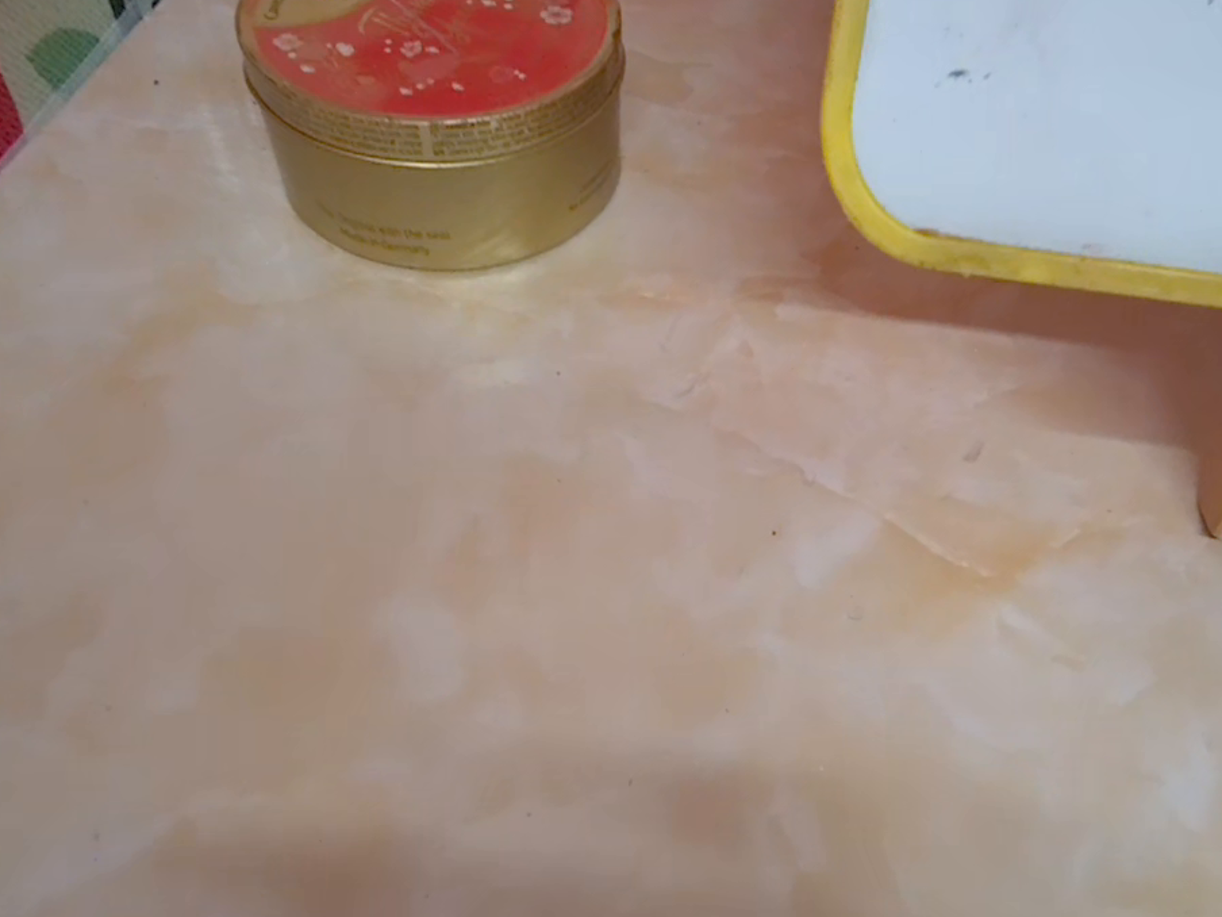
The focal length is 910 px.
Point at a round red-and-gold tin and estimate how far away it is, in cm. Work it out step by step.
Location: (431, 48)
Endpoints: (253, 90), (618, 103)
Apparent size = √((618 - 253)² + (103 - 90)²) = 365 px
True size ≈ 8.8 cm
Distance from the camera = focal length · true size / apparent size = 910 · 8.8 / 365 = 21.9 cm
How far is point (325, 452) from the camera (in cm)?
20.3
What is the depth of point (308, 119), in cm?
21.4
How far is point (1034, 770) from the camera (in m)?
0.173
